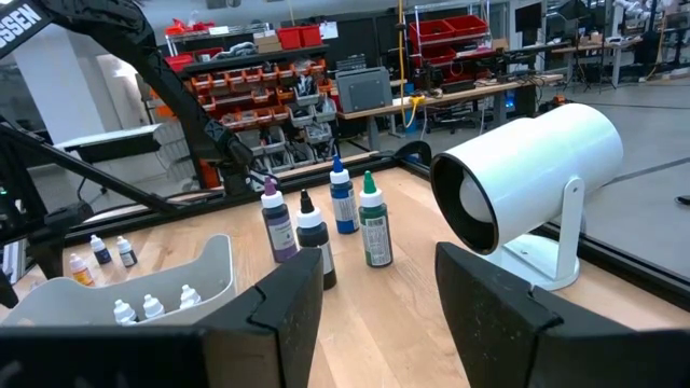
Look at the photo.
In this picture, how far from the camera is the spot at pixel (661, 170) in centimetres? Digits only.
244.5
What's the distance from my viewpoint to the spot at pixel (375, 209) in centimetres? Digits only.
41.0
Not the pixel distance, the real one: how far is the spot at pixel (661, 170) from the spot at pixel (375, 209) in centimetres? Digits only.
299.9
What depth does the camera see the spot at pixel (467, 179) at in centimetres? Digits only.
34.6
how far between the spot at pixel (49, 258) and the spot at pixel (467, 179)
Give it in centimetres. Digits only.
50.1
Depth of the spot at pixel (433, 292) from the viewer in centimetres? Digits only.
37.3
